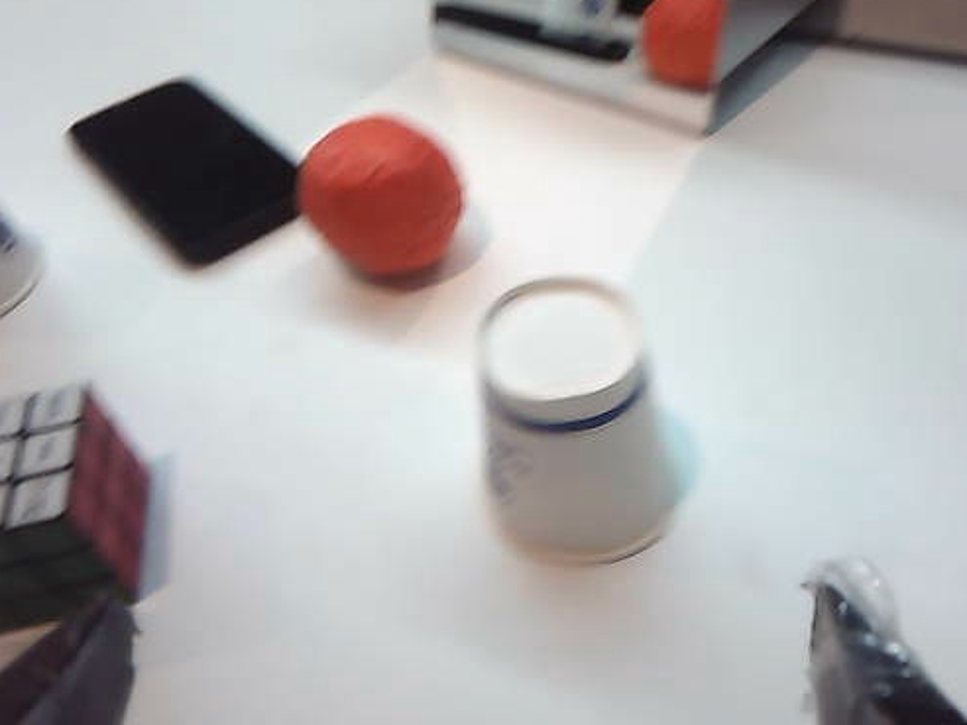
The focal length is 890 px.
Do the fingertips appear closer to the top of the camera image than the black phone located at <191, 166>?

No

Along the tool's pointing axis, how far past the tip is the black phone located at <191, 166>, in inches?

14.7 in

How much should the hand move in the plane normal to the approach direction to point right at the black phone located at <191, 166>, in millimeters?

Left by 199 mm; down by 134 mm

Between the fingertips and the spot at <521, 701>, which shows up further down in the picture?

The spot at <521, 701>

